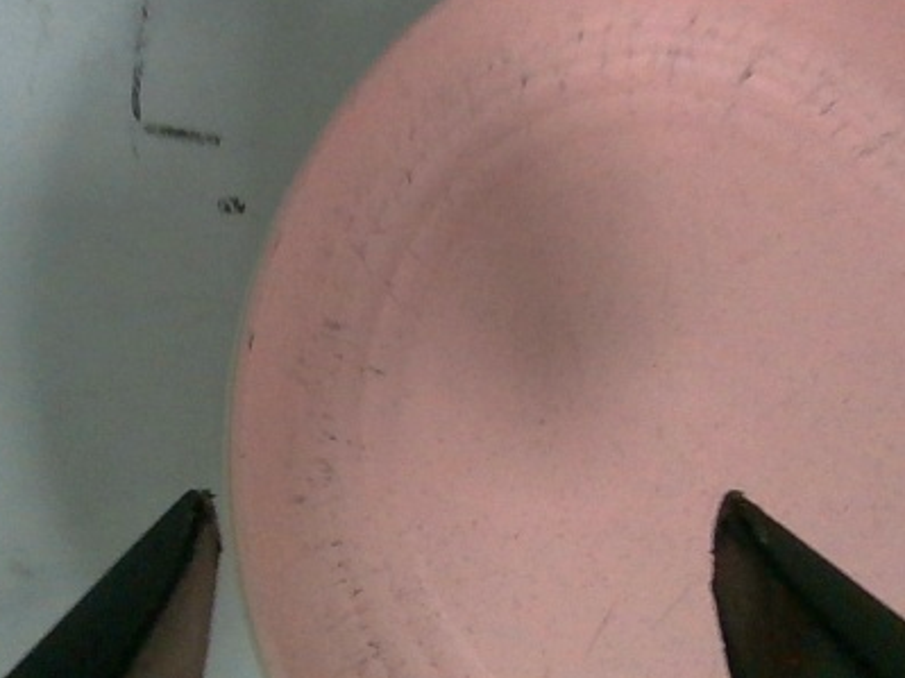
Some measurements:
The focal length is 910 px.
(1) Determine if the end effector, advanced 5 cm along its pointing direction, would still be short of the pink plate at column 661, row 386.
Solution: yep
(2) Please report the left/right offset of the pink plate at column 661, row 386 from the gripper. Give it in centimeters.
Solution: 6.0 cm right
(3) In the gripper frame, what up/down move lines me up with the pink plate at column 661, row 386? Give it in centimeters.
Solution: 5.1 cm down
